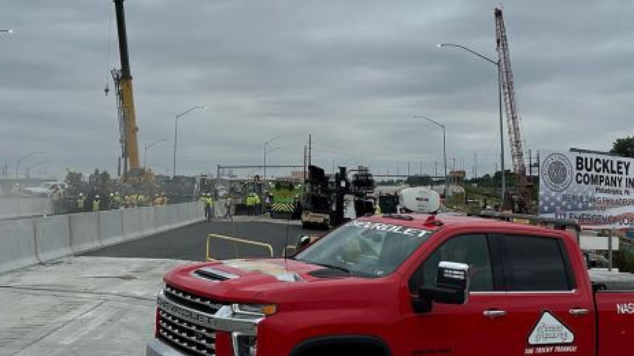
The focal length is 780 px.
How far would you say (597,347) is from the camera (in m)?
6.13

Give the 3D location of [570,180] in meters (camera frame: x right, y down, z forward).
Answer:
(4.49, 0.04, 13.65)

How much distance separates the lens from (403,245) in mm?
5806

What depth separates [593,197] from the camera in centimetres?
1381

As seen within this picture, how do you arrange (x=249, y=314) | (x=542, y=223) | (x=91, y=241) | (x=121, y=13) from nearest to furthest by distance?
(x=249, y=314), (x=542, y=223), (x=91, y=241), (x=121, y=13)

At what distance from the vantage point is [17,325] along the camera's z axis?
422 inches

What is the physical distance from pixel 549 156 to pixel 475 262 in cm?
849

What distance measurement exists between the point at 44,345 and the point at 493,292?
6.00m

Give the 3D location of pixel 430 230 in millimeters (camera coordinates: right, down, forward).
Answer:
(861, 401, 5845)

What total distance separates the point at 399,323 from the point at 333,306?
509 millimetres

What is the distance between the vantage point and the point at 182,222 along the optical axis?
40955 millimetres

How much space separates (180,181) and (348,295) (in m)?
62.3

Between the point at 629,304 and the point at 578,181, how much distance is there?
304 inches

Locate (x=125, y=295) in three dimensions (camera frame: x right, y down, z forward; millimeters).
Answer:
(-3467, 2125, 14065)

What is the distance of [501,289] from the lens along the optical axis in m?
5.85

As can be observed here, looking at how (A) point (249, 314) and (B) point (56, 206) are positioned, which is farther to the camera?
(B) point (56, 206)

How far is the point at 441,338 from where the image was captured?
5446 millimetres

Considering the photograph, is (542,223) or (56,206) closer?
(542,223)

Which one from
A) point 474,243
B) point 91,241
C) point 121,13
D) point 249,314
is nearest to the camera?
point 249,314

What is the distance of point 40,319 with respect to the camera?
442 inches

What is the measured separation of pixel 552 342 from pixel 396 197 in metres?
14.9

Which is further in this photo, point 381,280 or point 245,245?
point 245,245

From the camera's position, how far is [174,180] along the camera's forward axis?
217ft
